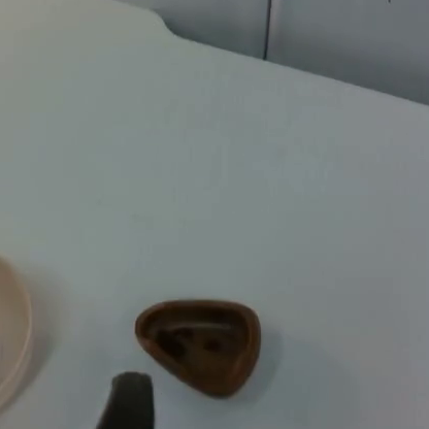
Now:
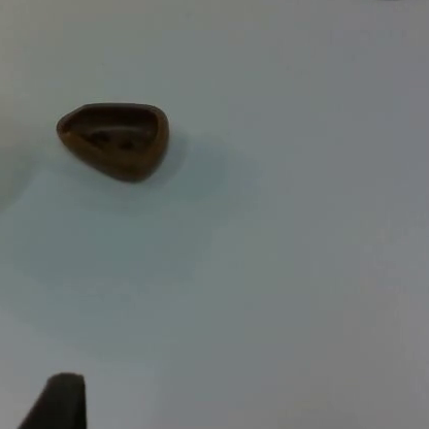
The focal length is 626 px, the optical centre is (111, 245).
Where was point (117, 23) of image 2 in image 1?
[194, 166]
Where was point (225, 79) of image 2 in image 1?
[321, 248]
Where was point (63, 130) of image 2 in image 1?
[142, 334]
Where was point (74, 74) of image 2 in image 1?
[150, 240]
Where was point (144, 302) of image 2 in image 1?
out of view
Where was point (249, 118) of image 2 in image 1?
[351, 304]
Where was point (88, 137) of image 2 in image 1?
[169, 337]
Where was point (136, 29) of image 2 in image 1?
[217, 175]
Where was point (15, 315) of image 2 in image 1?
out of view
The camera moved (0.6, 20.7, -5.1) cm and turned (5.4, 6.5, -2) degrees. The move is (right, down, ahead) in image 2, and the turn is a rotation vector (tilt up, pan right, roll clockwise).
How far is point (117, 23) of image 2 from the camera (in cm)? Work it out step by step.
Same point in image 1: (194, 166)
Lens distortion: small
Without the rotation = (194, 166) rotated by (-5.4, -6.5, 2) degrees = (124, 228)
Parallax in y = 228 - 23 = 205 px
Pixels from centre = 228 - 245 = -17 px
Depth = (focal length * move down - pixels from centre * move ahead) / parallax = (626 * 20.7 - (-17) * (-5.1)) / 205 = (12958.2 - 86.7) / 205 = 12871.5 / 205 = 62.8 cm
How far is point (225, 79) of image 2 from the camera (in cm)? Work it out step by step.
Same point in image 1: (321, 248)
Lens distortion: small
Without the rotation = (321, 248) rotated by (-5.4, -6.5, 2) degrees = (244, 312)
Parallax in y = 312 - 79 = 233 px
Pixels from centre = 312 - 245 = 67 px
Depth = (focal length * move down - pixels from centre * move ahead) / parallax = (626 * 20.7 - 67 * (-5.1)) / 233 = (12958.2 - (-341.7)) / 233 = 13299.9 / 233 = 57.1 cm
